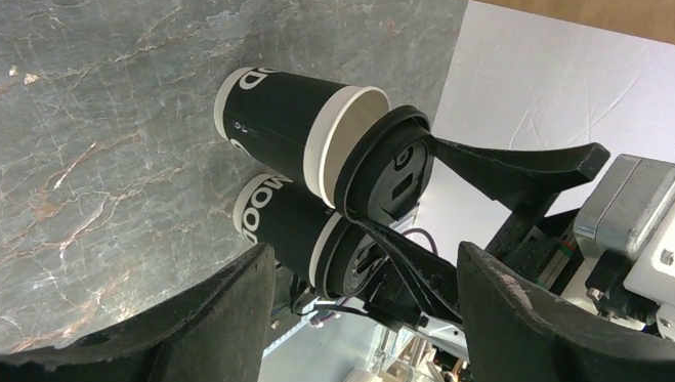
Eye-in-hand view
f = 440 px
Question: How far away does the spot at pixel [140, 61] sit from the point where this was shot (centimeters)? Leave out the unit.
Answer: 27.1

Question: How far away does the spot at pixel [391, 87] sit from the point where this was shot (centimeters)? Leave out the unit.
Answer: 57.3

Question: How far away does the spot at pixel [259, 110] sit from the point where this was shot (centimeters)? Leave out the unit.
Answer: 30.8

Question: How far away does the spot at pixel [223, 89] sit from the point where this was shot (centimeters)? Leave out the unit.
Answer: 33.0

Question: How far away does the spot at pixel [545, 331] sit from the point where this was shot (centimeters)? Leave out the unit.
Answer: 7.3

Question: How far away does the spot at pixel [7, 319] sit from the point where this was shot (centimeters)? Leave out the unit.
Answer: 26.3

